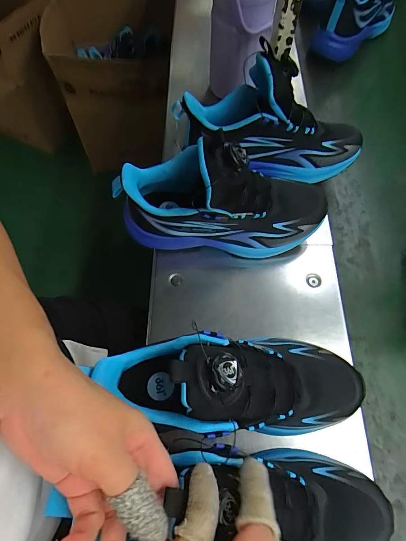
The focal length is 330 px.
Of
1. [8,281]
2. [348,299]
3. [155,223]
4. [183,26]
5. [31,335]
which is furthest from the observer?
[183,26]

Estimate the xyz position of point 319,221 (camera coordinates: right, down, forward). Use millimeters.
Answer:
(143, -60, 402)

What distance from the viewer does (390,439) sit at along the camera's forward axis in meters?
0.36

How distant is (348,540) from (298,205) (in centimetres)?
31.9

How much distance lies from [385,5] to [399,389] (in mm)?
711

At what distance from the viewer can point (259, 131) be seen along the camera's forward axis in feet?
1.29

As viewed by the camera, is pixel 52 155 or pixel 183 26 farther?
pixel 52 155

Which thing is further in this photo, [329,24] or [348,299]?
[329,24]

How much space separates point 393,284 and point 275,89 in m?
0.29

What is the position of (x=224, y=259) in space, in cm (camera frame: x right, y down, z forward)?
(2.9, -1.5, 45.2)

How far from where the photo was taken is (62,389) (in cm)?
18.5

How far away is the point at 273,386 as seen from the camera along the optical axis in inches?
10.95

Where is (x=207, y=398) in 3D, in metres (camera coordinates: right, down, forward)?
(0.003, 0.094, 0.240)

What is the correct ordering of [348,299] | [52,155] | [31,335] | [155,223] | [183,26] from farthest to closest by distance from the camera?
[52,155] > [183,26] > [348,299] > [155,223] > [31,335]

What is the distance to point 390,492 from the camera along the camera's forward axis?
336 millimetres

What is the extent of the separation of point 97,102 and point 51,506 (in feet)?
3.82

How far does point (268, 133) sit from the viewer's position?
0.40 meters

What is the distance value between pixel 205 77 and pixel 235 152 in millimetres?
441

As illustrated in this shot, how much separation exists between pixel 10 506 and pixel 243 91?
1.564 ft

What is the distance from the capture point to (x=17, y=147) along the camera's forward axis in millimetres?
1369

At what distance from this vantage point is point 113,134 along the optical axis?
1.21 meters

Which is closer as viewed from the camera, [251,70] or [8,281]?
[8,281]

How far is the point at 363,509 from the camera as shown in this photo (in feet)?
0.88
